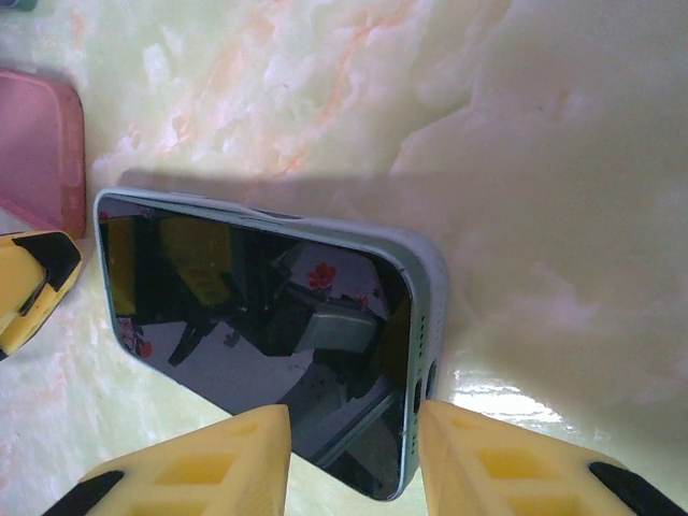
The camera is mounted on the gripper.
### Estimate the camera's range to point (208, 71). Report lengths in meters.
0.139 meters

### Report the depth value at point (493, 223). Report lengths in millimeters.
99 millimeters

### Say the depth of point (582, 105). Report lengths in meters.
0.085 meters

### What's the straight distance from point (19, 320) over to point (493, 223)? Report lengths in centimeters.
20.4 centimeters

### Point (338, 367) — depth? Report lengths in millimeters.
107 millimeters

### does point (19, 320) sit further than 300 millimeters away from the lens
no

